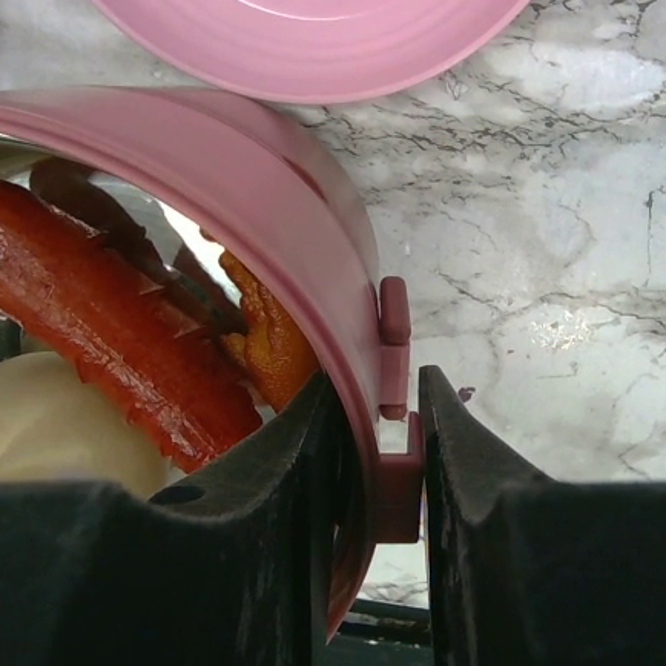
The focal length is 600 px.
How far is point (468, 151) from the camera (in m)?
0.252
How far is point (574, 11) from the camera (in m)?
0.234
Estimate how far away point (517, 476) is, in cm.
8.0
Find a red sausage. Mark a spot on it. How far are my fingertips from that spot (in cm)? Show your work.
Where the fingertips would meet: pixel (386, 381), depth ≈ 14.9 cm
Red sausage: pixel (22, 255), depth ≈ 12.9 cm
Forward = object depth - fingertip depth = 12.9 - 14.9 = -2.0 cm
Right of the fingertips ≈ -7.8 cm
Down from the fingertips ≈ -3.0 cm
Distance = √(forward² + right² + down²) = √((-2.0)² + (-7.8)² + (-3.0)²) = 8.6 cm
